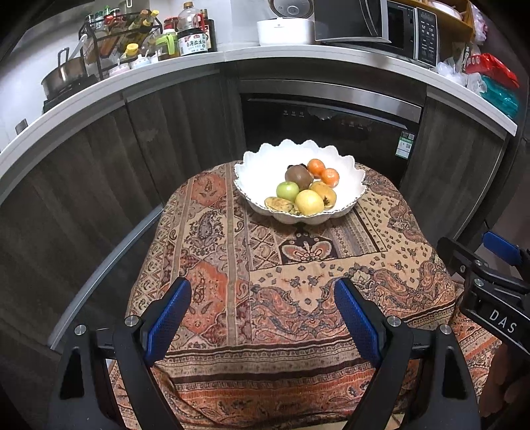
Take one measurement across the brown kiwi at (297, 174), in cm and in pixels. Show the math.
True size ~ 6.2 cm
Edges: (287, 168), (310, 183)
Apparent size = sqrt((310 - 287)**2 + (183 - 168)**2) = 27 px
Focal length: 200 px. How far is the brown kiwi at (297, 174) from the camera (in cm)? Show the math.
Distance from the camera = focal length * true size / apparent size = 200 * 6.2 / 27 = 45.9 cm
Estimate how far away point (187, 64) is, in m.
0.406
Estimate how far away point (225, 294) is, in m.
0.304
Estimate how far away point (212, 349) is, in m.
0.242
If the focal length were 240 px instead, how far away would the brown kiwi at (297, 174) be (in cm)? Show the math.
Distance from the camera = focal length * true size / apparent size = 240 * 6.2 / 27 = 55.1 cm
